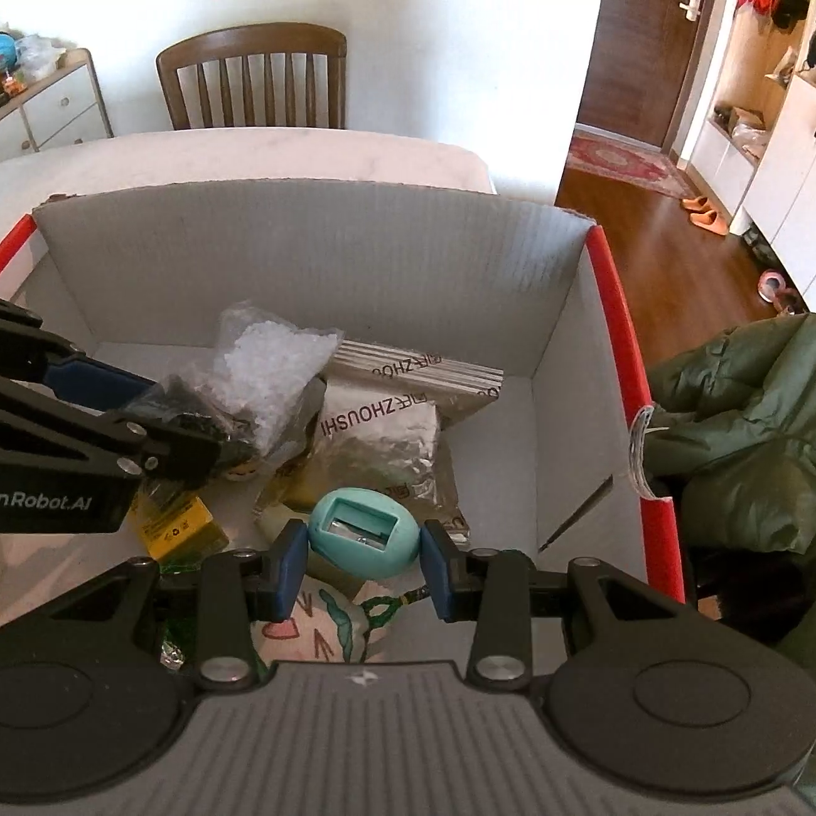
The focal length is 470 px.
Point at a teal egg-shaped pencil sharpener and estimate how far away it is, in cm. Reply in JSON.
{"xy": [365, 534], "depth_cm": 14.3}
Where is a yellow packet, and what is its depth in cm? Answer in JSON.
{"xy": [177, 525], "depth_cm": 17.8}
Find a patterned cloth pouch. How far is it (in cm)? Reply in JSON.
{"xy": [327, 622], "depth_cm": 15.3}
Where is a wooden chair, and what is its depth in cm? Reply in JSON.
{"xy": [252, 76], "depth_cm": 86.4}
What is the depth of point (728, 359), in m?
0.404
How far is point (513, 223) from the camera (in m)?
0.175
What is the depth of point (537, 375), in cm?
23.7
